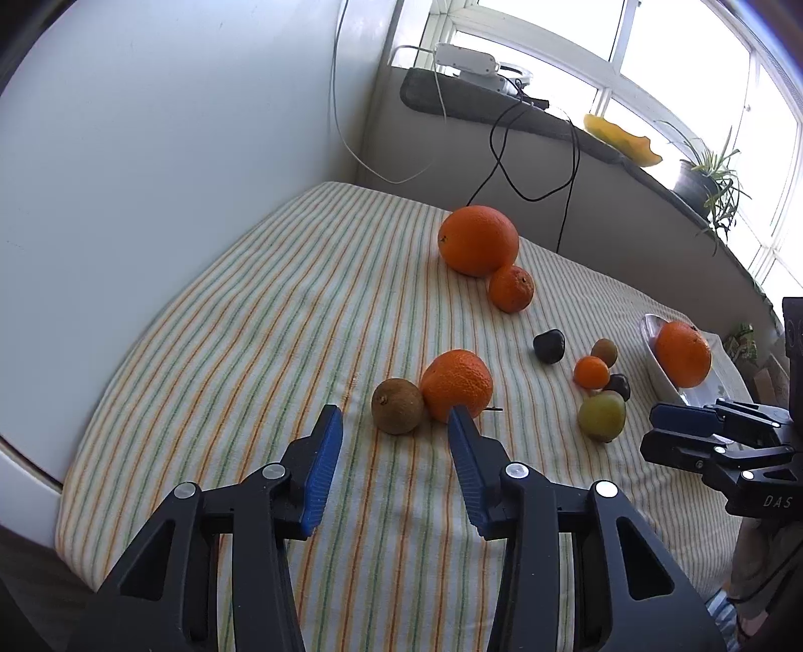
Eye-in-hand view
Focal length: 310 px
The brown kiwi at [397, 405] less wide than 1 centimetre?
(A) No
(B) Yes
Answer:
A
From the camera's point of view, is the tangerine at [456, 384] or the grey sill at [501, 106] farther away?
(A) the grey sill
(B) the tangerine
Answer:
A
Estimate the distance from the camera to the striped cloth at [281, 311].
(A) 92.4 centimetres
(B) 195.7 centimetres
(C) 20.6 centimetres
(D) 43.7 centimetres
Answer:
C
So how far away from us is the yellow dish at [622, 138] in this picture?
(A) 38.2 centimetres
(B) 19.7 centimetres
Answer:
A
